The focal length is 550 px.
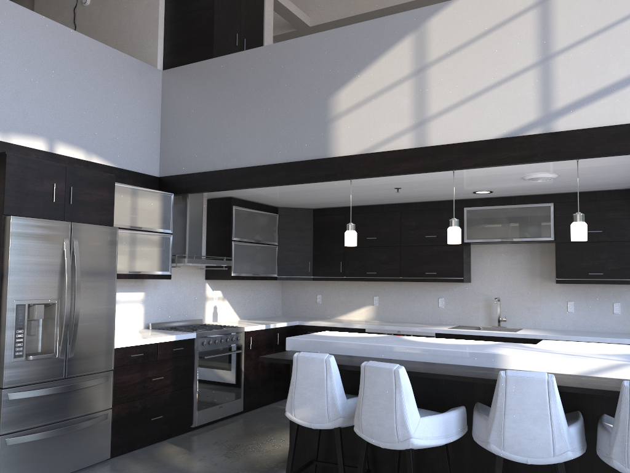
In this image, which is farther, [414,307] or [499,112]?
[414,307]

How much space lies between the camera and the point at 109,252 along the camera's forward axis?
414cm

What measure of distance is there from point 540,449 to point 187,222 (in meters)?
3.88

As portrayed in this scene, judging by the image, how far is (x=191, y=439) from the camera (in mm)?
4696

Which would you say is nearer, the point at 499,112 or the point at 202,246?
the point at 499,112

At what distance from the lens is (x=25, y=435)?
3516 mm

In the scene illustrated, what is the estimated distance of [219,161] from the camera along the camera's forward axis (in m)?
5.14

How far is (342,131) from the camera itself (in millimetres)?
4503

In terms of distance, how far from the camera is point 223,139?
512cm

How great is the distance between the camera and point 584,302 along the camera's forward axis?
563cm

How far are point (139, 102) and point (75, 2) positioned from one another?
80.0 inches

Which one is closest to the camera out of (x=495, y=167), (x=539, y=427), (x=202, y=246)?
(x=539, y=427)

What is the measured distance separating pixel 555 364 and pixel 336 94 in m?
2.70

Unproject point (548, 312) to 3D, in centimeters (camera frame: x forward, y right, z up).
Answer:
(579, 248, -72)

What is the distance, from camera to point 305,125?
15.4 ft

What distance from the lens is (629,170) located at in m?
4.39

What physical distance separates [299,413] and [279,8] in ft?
16.6

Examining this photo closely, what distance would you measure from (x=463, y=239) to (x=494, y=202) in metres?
0.50

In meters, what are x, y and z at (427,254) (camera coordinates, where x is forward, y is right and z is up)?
(6.14, 1.27, -0.10)

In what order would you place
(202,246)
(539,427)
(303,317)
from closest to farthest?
(539,427), (202,246), (303,317)

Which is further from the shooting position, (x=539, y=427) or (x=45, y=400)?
(x=45, y=400)

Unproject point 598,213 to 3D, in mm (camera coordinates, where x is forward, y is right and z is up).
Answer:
(5319, 2768, 307)

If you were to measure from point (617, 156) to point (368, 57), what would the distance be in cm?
201
